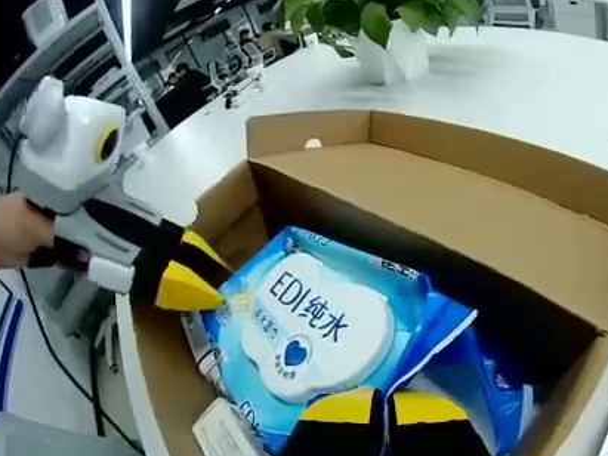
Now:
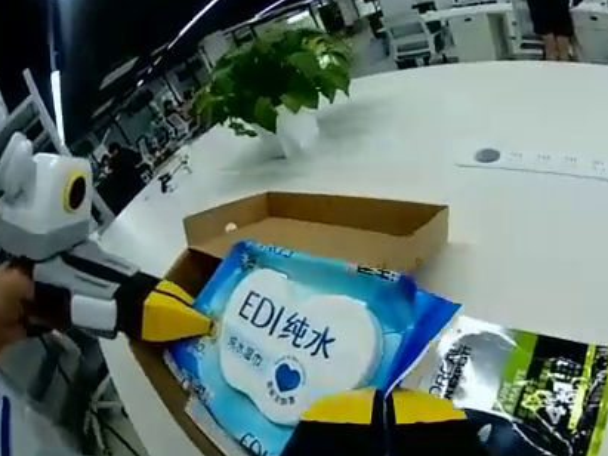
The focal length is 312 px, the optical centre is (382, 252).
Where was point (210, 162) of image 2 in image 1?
[288, 82]
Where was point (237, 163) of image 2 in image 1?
[320, 86]
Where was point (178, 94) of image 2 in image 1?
[256, 25]
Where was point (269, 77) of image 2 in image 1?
out of view
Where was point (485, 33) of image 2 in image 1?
[590, 21]
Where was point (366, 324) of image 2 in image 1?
moved
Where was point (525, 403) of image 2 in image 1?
out of view
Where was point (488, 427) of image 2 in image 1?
out of view
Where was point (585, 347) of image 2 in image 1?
out of view
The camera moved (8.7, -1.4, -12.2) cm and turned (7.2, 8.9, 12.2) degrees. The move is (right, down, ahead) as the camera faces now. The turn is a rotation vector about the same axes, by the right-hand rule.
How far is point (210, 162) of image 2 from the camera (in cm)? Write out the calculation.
Same point in image 1: (288, 82)
Lens distortion: too large to triangulate
Depth by eye ~ 97.1 cm
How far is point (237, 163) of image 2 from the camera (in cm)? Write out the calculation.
Same point in image 1: (320, 86)
Lens distortion: too large to triangulate
Depth by eye ~ 81.8 cm
